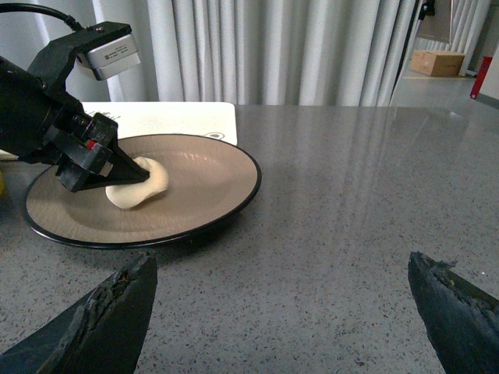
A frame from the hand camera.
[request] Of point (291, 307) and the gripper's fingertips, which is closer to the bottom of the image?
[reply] Point (291, 307)
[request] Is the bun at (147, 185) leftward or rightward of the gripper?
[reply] Left
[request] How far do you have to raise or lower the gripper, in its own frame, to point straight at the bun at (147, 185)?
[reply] 82mm down
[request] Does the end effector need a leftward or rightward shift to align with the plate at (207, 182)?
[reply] Left
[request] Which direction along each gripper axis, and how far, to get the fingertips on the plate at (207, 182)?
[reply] 56mm left / 96mm down / 229mm forward
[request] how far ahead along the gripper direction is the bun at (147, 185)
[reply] ~197mm
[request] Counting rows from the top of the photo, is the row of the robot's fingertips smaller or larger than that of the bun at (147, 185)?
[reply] Larger
